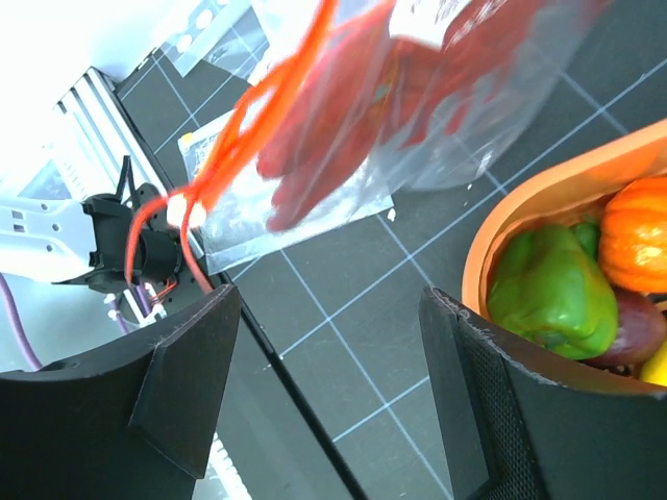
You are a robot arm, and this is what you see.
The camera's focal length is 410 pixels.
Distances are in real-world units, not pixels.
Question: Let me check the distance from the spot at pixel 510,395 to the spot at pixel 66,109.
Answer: It's about 0.704 meters.

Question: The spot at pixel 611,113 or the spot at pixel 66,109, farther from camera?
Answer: The spot at pixel 66,109 lies farther out.

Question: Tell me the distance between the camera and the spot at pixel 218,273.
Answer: Maybe 0.481 meters.

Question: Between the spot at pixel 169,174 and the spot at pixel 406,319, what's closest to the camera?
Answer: It's the spot at pixel 406,319.

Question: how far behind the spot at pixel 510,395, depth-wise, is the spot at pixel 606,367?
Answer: Approximately 0.218 meters.

